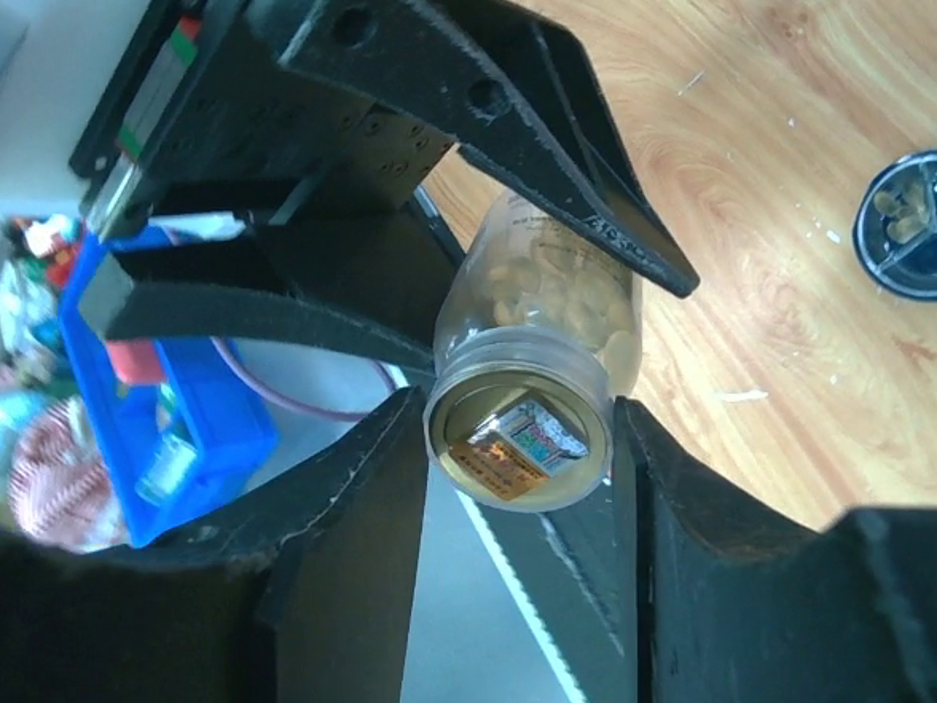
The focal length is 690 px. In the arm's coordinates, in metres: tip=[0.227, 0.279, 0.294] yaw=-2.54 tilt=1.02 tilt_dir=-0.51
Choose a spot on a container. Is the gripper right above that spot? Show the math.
Container: at (537, 349)
Spot straight below the gripper: (520, 405)
Gap right in the picture ~ 0.013 m
Gap up in the picture ~ 0.012 m
Picture right, in the arm's axes = (cos(yaw), sin(yaw)) = (cos(-2.54), sin(-2.54)) = (-0.824, -0.566)
Picture up, in the arm's axes = (-sin(yaw), cos(yaw)) = (0.566, -0.824)
Move = gap right * picture right + gap up * picture up = 0.013 * (-0.824, -0.566) + 0.012 * (0.566, -0.824) = (-0.004, -0.017) m
Goal = tip + move = (0.227, 0.279) + (-0.004, -0.017) = (0.223, 0.262) m
Length of the move = sqrt((-0.004)**2 + (-0.017)**2) = 0.017 m
Lined up (within 0.02 m)? 0.017 < 0.02, so yes
